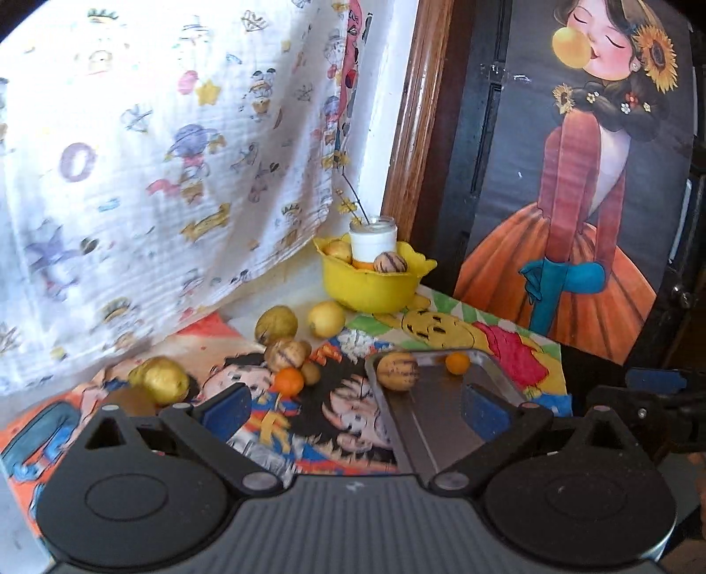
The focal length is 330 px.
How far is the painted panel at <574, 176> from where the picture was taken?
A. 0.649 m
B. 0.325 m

A

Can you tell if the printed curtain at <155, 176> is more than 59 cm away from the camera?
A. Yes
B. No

B

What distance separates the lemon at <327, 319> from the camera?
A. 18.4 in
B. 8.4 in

A

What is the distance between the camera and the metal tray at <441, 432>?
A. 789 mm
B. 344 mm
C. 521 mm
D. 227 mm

B

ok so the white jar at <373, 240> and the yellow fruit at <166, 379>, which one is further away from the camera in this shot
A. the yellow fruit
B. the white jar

B

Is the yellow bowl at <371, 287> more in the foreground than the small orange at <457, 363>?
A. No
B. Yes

A

